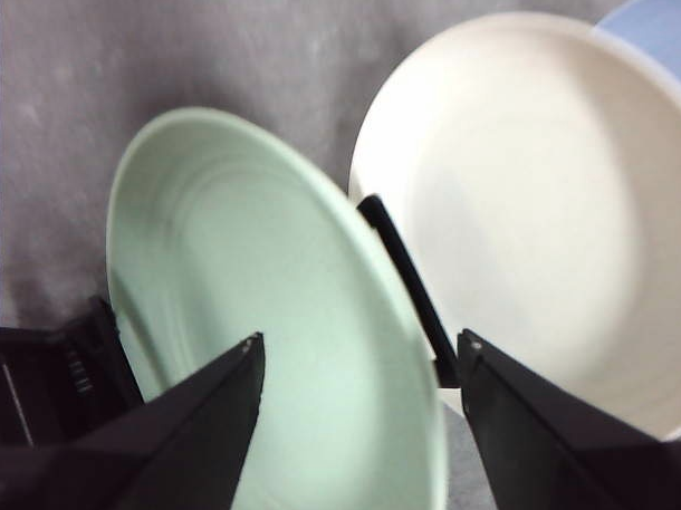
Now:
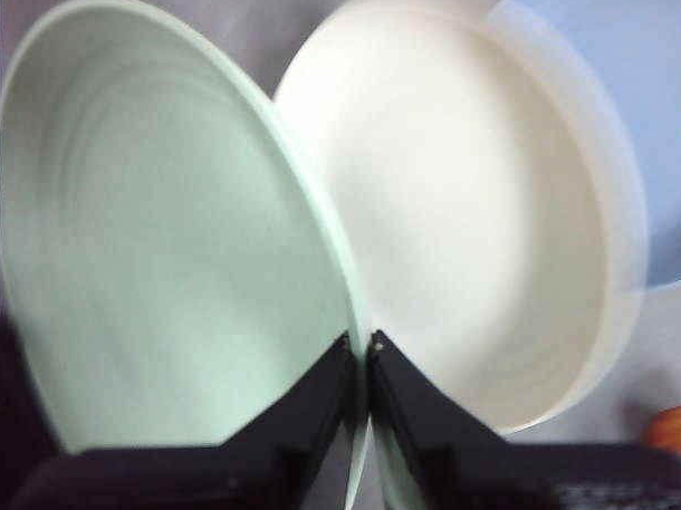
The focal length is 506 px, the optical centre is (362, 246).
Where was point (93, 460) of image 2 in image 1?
on the gripper
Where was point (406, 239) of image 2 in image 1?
[500, 240]
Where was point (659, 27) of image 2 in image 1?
out of view
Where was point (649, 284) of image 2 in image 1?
out of view
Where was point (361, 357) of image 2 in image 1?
on the gripper
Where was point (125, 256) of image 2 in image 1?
[229, 232]
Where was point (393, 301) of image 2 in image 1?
[477, 304]
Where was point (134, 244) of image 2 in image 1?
[240, 221]
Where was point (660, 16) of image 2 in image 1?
out of view
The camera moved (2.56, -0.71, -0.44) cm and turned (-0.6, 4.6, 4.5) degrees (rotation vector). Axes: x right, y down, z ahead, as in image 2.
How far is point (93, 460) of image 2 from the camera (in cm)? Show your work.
In image 1: it moves with the camera, so can't triangulate
Estimated depth ≈ 5.6 cm
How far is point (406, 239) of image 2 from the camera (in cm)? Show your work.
In image 1: (500, 240)
Lens distortion: small
Corrected for the turn = (500, 240) rotated by (0.6, -4.6, -4.5) degrees = (456, 226)
Shift in x = 456 − 406 = 50 px
Pixels from centre = 456 − 362 = 94 px
Depth = (focal length × move right − pixels from centre × move ahead) ÷ shift = (506 × 2.56 − 94 × (-0.44)) ÷ 50 = (1295.36 − (-41.36)) ÷ 50 = 1336.72 ÷ 50 = 26.7 cm
